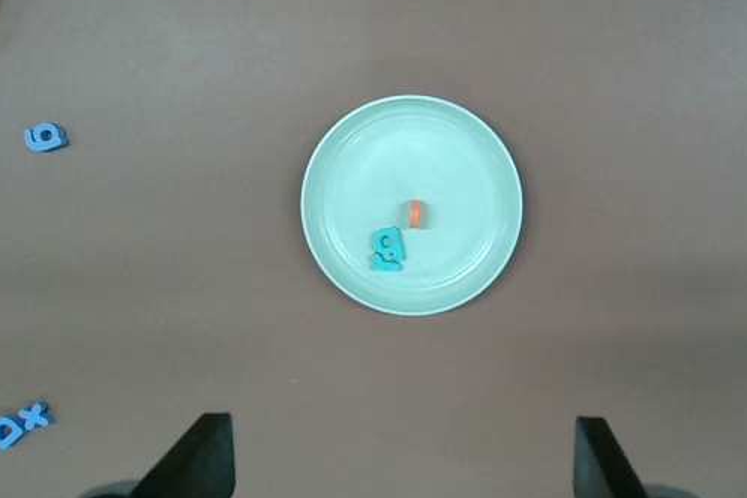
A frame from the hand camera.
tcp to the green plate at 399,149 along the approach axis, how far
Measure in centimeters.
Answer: Close to 37.9 cm.
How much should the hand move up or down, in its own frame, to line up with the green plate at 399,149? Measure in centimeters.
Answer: You'd move 8.0 cm up.
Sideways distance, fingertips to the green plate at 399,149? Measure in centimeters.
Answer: I'd say 2.9 cm left.
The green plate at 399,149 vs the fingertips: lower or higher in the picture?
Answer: The green plate at 399,149 is higher in the picture.
